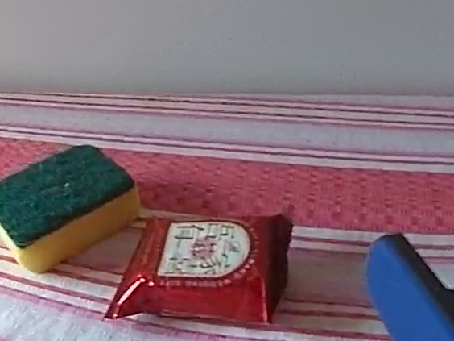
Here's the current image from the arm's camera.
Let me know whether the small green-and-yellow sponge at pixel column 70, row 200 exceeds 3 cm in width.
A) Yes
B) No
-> A
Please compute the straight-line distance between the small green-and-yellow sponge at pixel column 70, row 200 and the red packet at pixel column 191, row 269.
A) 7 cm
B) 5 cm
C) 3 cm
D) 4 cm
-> A
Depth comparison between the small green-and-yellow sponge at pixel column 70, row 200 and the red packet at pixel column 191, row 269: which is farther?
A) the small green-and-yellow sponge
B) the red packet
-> A
